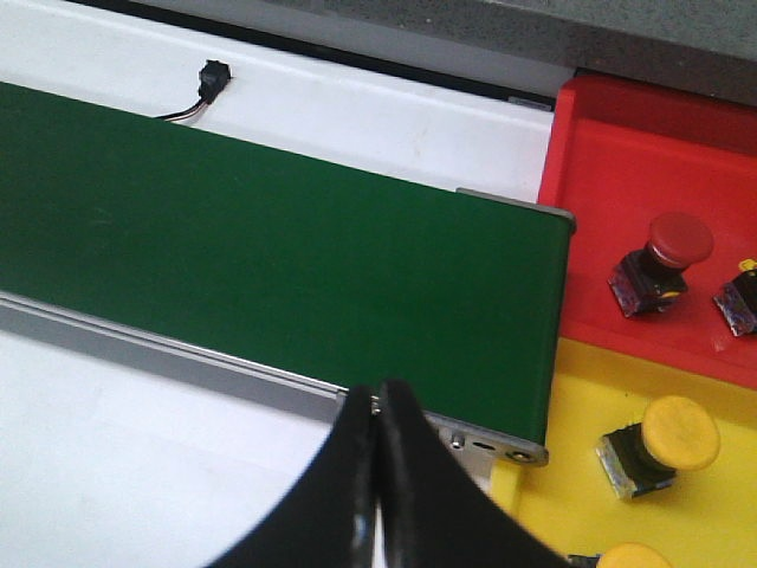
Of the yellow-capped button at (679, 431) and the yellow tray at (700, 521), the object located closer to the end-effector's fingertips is the yellow-capped button.
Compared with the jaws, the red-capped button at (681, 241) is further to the right in the image.
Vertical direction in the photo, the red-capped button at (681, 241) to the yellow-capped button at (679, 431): down.
